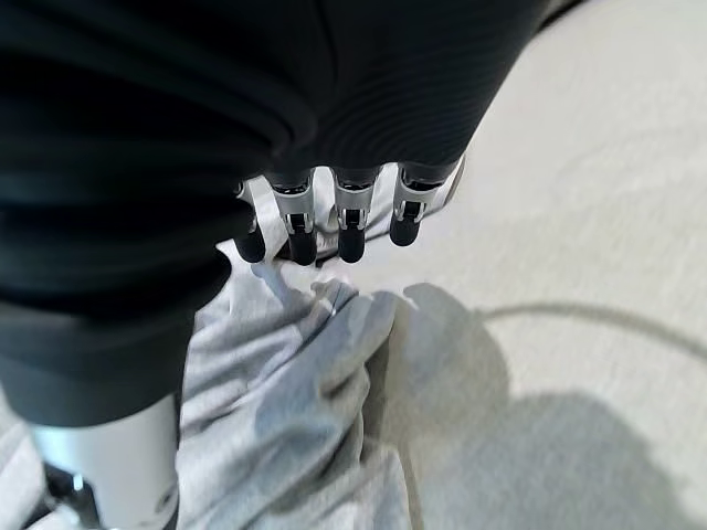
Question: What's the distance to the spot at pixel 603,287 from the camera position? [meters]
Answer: about 0.159m

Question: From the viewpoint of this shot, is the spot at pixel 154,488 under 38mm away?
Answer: no

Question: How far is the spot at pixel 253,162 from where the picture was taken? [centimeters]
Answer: about 6.2cm

